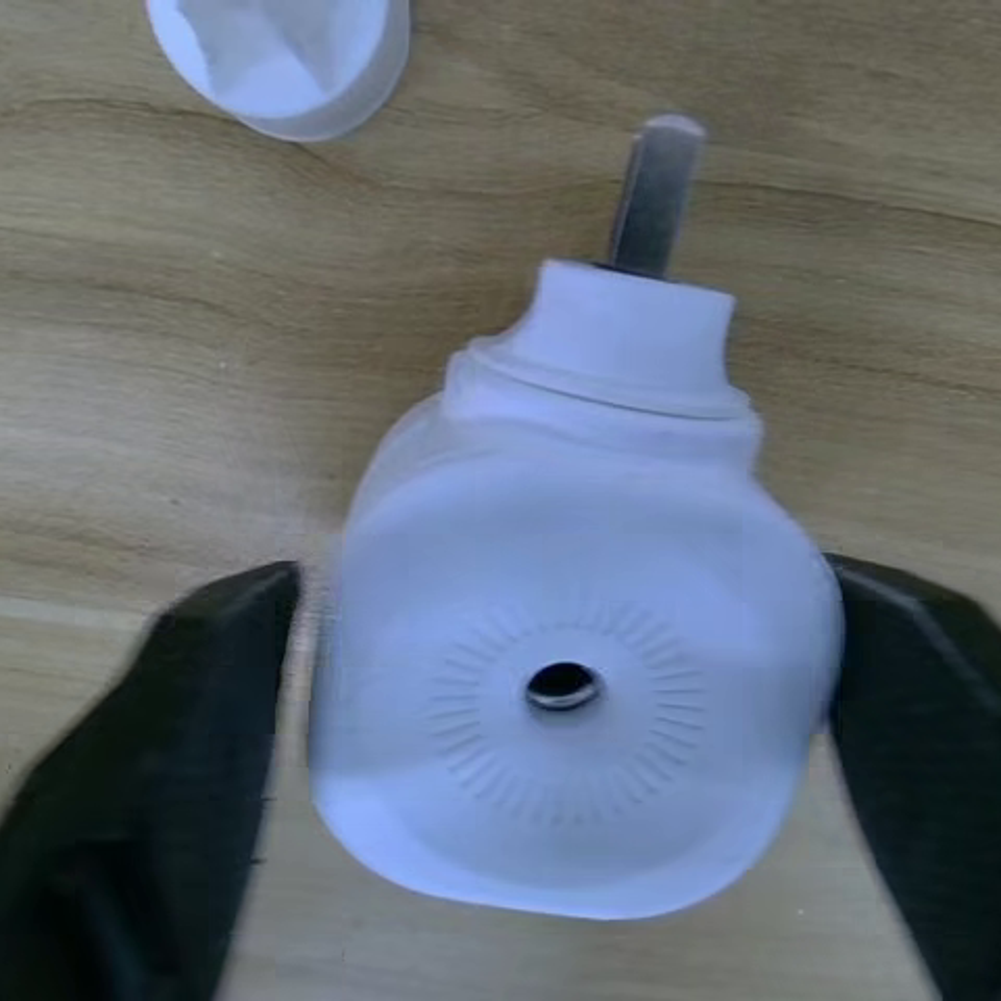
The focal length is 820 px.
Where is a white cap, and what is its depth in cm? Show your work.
Location: (301, 71)
Edges: (178, 70), (401, 70)
Apparent size = 401 - 178 = 223 px
True size ≈ 2.5 cm
Distance from the camera = focal length · true size / apparent size = 820 · 2.5 / 223 = 9.2 cm
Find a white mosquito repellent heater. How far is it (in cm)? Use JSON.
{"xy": [574, 678], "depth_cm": 8.8}
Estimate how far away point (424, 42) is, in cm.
9.9
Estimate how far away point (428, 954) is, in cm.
15.1
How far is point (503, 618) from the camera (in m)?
0.08
